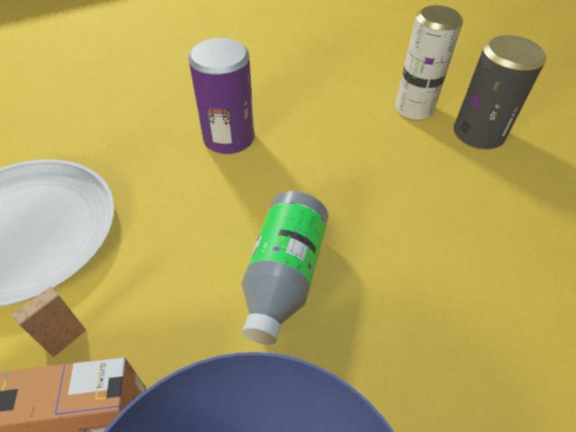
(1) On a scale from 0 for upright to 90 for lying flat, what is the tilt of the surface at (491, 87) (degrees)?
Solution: 0
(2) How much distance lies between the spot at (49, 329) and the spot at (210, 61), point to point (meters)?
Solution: 0.297
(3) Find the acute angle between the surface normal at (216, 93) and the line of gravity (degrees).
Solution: 90
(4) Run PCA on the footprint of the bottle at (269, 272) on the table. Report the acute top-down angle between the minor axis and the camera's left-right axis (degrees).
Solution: 14
